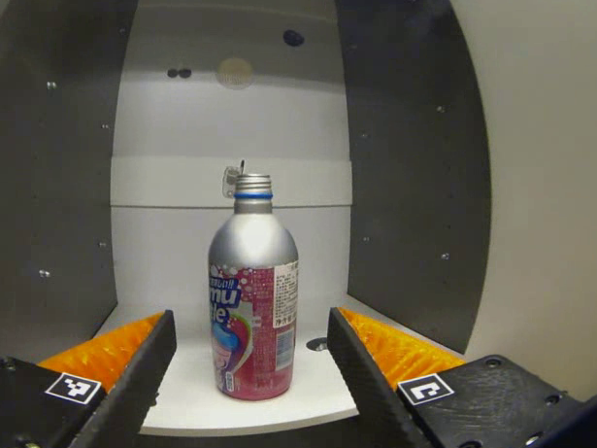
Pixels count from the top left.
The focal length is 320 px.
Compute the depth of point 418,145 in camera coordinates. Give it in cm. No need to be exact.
About 29 centimeters

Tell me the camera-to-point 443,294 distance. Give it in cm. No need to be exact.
About 27 centimeters

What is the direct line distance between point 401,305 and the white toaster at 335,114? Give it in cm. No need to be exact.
No white toaster in view

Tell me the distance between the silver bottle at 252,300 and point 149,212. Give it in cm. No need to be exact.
About 24 centimeters

